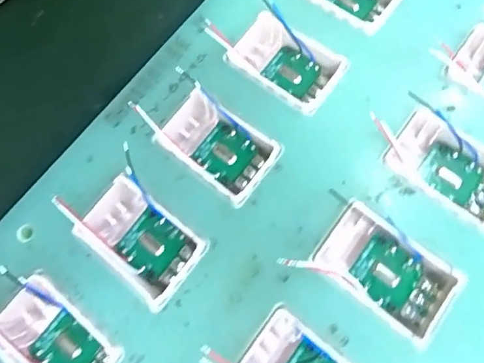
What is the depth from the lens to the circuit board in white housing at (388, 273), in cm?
11.6
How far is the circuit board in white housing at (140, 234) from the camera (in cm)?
12.6
